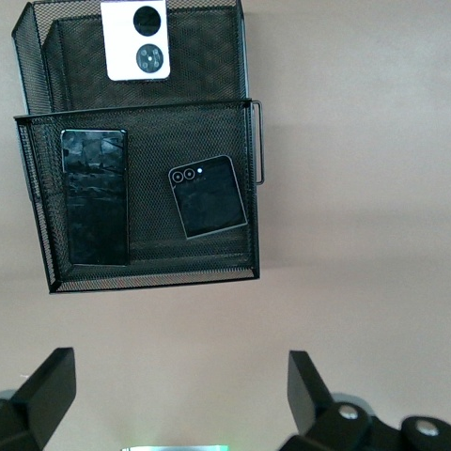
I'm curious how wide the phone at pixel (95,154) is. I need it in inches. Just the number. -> 2.7
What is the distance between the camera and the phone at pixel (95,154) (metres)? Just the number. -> 0.392
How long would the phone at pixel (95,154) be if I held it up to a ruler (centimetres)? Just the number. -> 15.2
